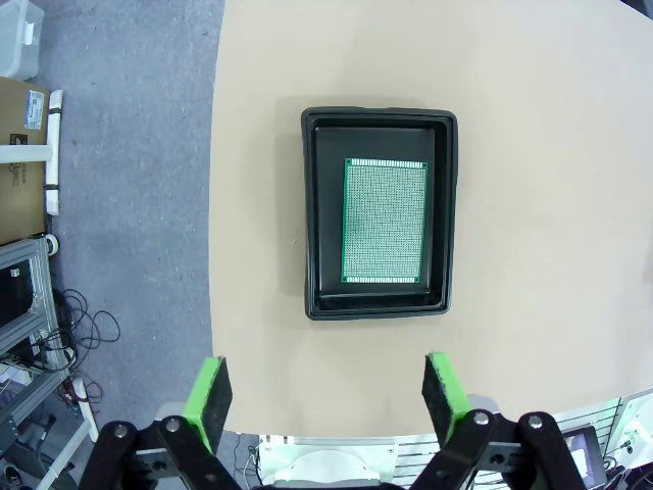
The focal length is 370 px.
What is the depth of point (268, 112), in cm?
32.4
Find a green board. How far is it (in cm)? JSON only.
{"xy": [384, 208], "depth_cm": 34.6}
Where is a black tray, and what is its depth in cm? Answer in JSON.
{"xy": [337, 133], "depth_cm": 32.8}
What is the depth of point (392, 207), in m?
0.346
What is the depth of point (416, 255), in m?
0.357
